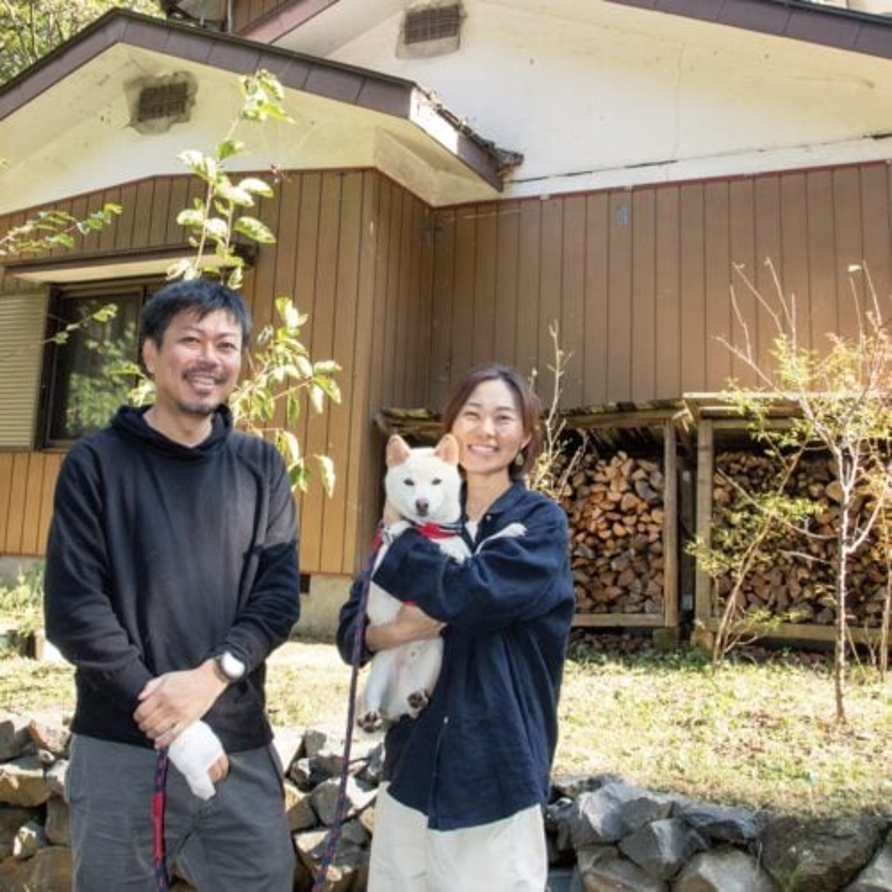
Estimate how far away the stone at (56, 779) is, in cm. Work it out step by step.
Edges: (64, 758), (60, 798)
Actual size ~ 15.2 cm
Size in the image = sqrt((64 - 60)**2 + (798 - 758)**2) = 40 px
Focal length ~ 920 px
Depth = focal length * actual size / size in the image = 920 * 15.2 / 40 = 349.6 cm
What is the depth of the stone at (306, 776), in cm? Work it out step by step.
Edges: (293, 784), (319, 762)
Actual size ~ 12.4 cm
Size in the image = sqrt((319 - 293)**2 + (784 - 762)**2) = 34 px
Depth = focal length * actual size / size in the image = 920 * 12.4 / 34 = 335.5 cm
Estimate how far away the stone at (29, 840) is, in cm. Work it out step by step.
Edges: (29, 821), (28, 858)
Actual size ~ 14.4 cm
Size in the image = sqrt((29 - 28)**2 + (858 - 821)**2) = 37 px
Depth = focal length * actual size / size in the image = 920 * 14.4 / 37 = 358.1 cm
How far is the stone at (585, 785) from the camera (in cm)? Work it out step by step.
Edges: (552, 784), (622, 779)
Actual size ~ 22.8 cm
Size in the image = sqrt((622 - 552)**2 + (784 - 779)**2) = 70 px
Depth = focal length * actual size / size in the image = 920 * 22.8 / 70 = 299.7 cm
